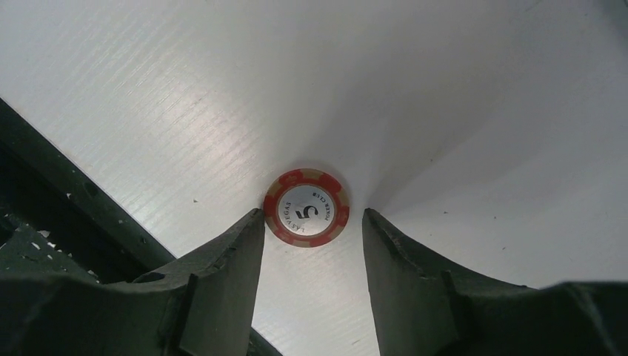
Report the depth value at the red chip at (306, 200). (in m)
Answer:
The depth is 0.148 m.
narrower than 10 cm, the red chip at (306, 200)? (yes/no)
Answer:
yes
